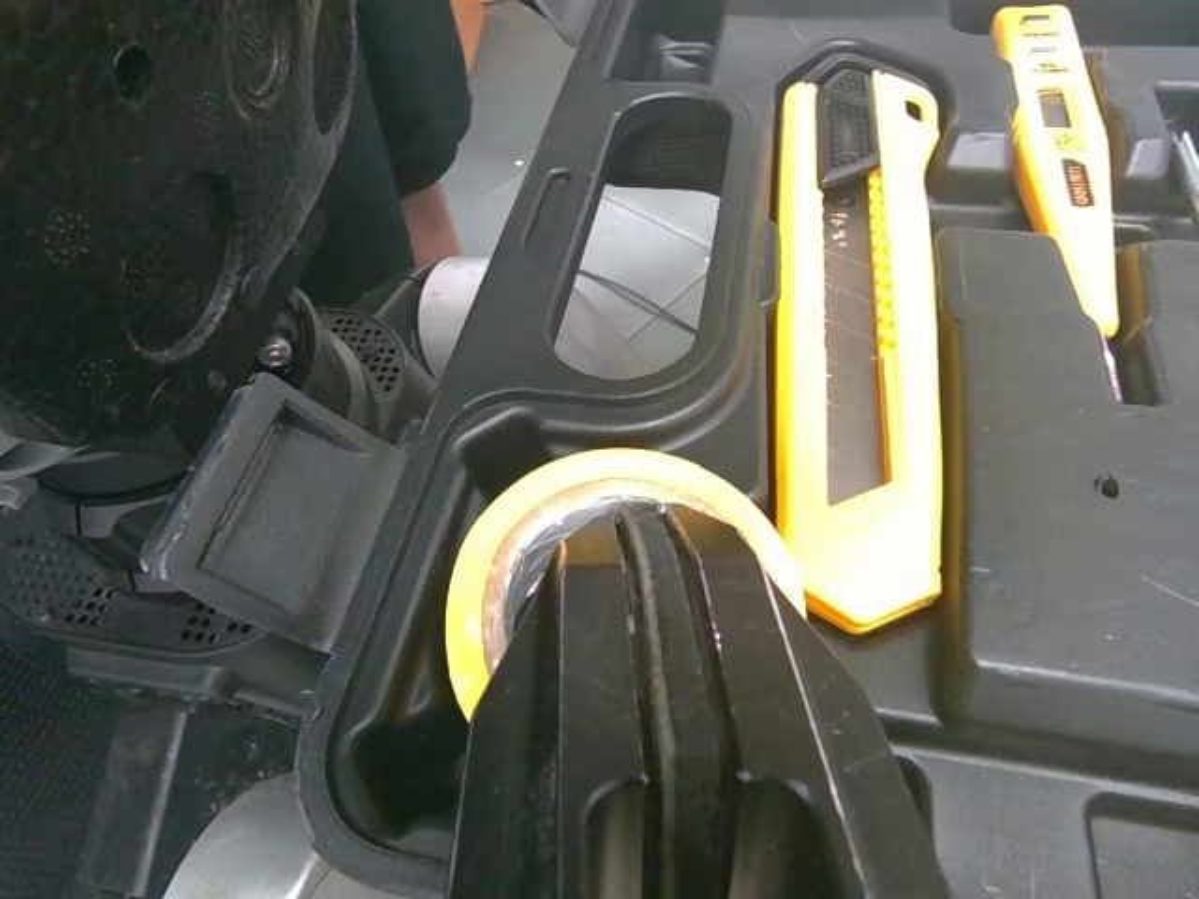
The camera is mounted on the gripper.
What would you say the width of the yellow tester at (858, 130) is? approx. 26 millimetres
Give me the depth of the yellow tester at (858, 130). approx. 160 millimetres
Give the 3D distance separating the yellow tester at (858, 130) and the tape roll at (576, 487). approx. 113 millimetres
